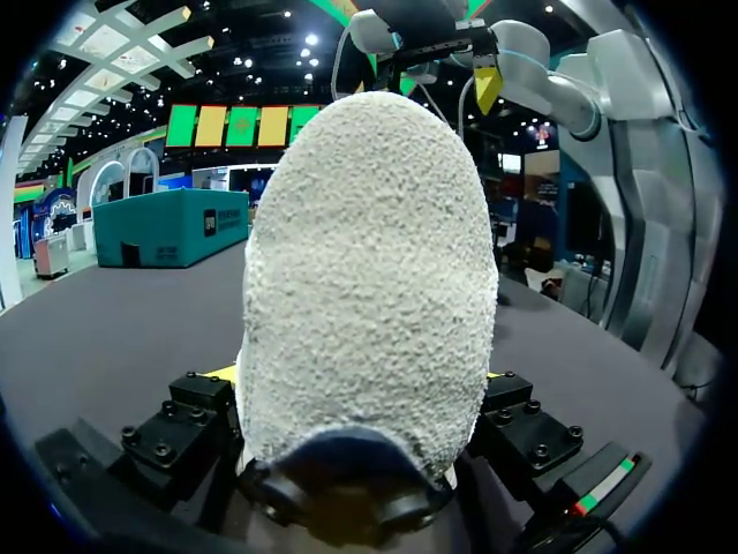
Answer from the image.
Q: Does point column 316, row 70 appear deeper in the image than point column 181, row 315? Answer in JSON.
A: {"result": true}
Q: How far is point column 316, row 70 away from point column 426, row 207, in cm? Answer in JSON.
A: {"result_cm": 631.9}
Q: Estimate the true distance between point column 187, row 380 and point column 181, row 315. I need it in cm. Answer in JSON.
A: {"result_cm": 17.8}
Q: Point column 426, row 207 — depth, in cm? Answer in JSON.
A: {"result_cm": 5.4}
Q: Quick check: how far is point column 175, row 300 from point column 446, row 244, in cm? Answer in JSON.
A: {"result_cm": 30.0}
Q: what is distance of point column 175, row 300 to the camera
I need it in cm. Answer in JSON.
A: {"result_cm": 23.1}
